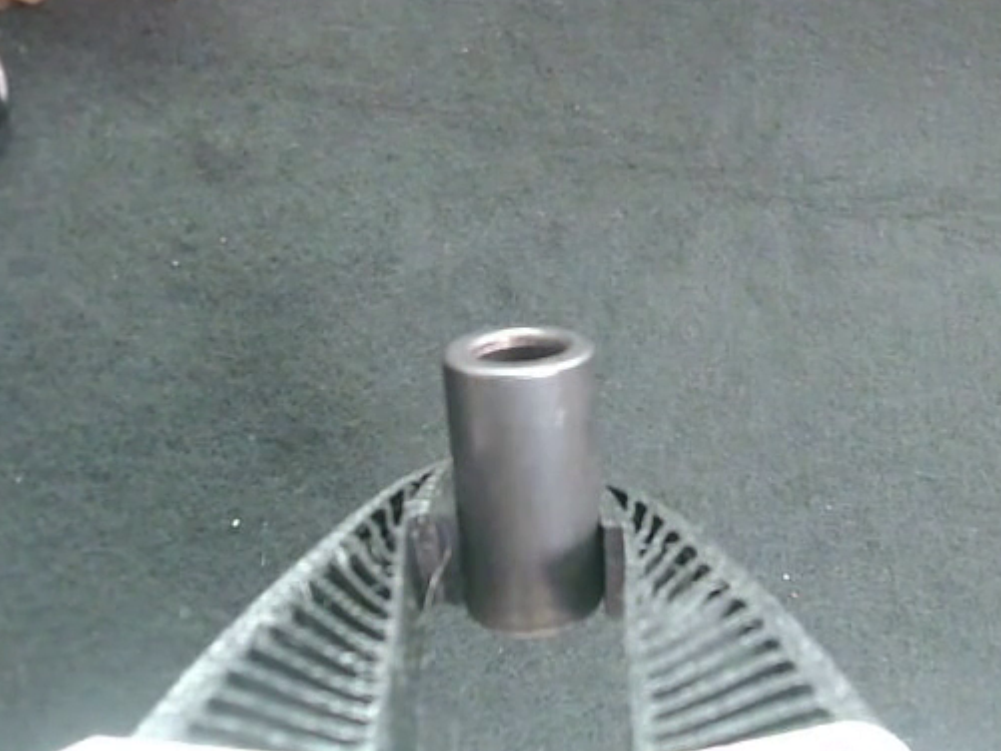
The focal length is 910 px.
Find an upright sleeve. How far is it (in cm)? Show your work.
Pixel: (522, 448)
Opposite edges: (515, 327), (537, 632)
Size in pixels = √((537 - 515)² + (632 - 327)²) = 306 px
Actual size ≈ 3.9 cm
Depth = focal length · actual size / size in pixels = 910 · 3.9 / 306 = 11.6 cm
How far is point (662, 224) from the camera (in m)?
0.234
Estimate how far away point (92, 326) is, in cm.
19.0
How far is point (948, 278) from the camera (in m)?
0.250
